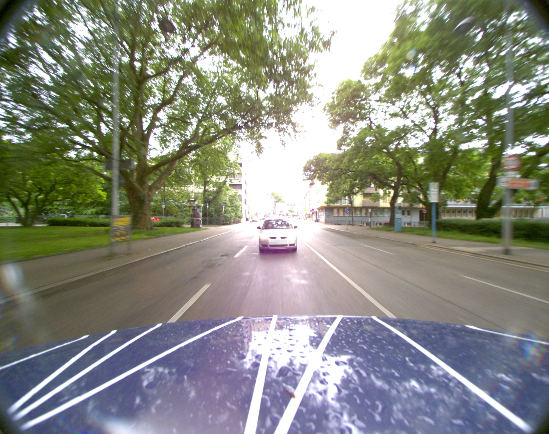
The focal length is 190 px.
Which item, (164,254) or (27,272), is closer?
(27,272)

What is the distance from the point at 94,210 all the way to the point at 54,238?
23315 mm

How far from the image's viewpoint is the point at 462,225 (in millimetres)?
14609

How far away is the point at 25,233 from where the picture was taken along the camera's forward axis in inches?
518

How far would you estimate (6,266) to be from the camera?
575 cm

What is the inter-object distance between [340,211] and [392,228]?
2203 centimetres

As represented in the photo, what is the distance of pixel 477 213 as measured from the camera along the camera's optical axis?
1829 centimetres

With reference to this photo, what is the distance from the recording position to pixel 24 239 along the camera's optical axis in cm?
1069

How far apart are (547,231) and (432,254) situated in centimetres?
752

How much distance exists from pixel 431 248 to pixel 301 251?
7072 mm

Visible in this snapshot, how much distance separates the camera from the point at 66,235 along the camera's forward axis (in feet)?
42.4

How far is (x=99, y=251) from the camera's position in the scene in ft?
28.1

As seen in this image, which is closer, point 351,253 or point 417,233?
point 351,253

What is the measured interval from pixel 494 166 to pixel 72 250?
18.3 meters

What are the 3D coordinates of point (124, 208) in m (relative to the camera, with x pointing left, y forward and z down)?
(28.60, 36.51, -1.96)

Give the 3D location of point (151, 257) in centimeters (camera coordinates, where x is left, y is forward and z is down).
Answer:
(508, 788, 155)

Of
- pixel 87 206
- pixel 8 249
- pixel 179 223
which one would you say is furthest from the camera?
pixel 87 206

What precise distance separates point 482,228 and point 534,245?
3.79 m

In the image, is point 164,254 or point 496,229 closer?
point 164,254

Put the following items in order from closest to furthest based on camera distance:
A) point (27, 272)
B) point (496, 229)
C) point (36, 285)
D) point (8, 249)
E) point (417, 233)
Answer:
1. point (36, 285)
2. point (27, 272)
3. point (8, 249)
4. point (496, 229)
5. point (417, 233)

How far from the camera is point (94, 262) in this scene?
6.65 metres

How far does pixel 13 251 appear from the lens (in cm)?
740

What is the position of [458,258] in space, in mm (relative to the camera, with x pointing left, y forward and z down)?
(-7711, 8146, 1663)
